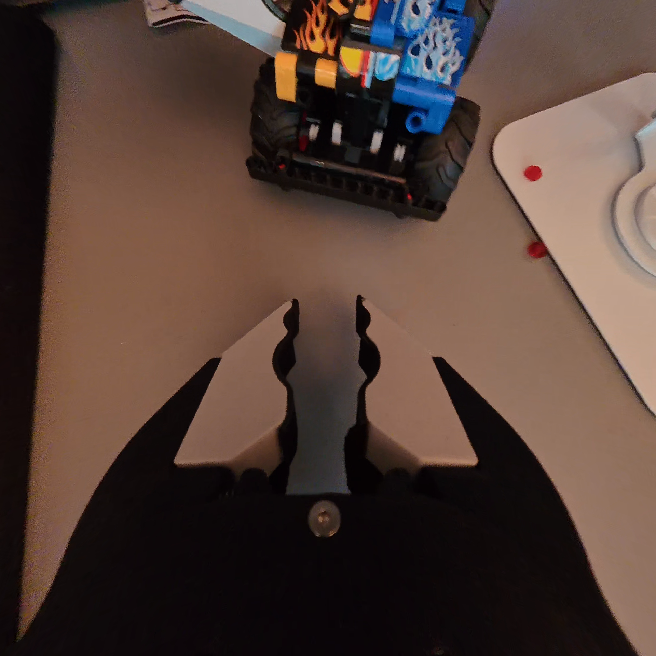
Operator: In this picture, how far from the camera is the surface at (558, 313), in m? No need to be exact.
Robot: 0.17 m, roughly.
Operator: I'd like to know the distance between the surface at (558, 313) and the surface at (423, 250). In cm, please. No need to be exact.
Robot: About 9 cm.
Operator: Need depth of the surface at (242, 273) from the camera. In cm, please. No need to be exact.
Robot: I'd estimate 17 cm.
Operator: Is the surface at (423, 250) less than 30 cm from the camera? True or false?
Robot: true
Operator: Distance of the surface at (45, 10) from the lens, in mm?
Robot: 209 mm from the camera.
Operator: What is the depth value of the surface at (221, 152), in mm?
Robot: Depth: 189 mm.
